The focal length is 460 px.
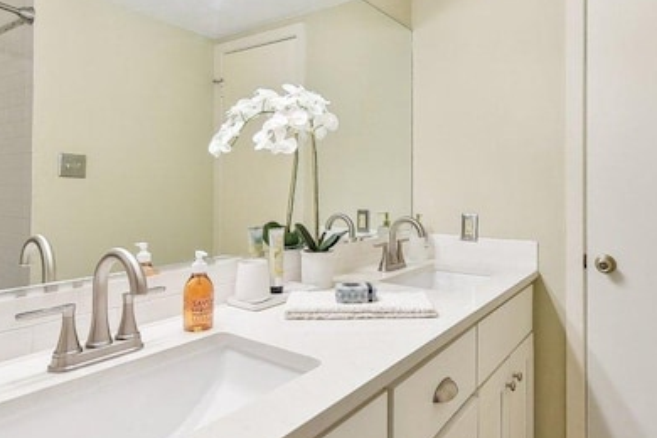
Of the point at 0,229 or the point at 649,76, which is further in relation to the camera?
the point at 649,76

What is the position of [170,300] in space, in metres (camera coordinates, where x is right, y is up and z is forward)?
(-0.38, -0.20, 1.18)

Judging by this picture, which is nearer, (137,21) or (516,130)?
(137,21)

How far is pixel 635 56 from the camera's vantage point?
1.41m

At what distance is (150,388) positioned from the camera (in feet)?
3.02

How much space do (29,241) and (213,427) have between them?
0.60m

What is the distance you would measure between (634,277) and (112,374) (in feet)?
5.01

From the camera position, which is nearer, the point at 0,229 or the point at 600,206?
the point at 0,229

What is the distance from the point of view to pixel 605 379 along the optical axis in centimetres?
152

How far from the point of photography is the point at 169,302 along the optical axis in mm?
1172

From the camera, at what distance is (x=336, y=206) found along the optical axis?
1.77 metres

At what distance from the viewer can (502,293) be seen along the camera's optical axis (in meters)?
1.34

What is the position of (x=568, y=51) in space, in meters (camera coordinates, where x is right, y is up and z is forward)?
(0.86, 0.60, 1.54)

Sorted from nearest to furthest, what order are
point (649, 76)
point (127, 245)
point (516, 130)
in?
point (127, 245)
point (649, 76)
point (516, 130)

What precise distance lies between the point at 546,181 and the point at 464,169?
33 cm

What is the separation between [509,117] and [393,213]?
0.63m

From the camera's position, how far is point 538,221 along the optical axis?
1.65 metres

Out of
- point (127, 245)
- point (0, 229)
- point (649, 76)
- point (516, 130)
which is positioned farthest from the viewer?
point (516, 130)

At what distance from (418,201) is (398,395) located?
1.22 m

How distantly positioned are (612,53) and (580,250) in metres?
0.69

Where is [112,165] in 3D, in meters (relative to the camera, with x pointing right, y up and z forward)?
(-0.50, 0.13, 1.10)

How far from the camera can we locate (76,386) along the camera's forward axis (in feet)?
2.72

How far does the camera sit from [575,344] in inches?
62.1
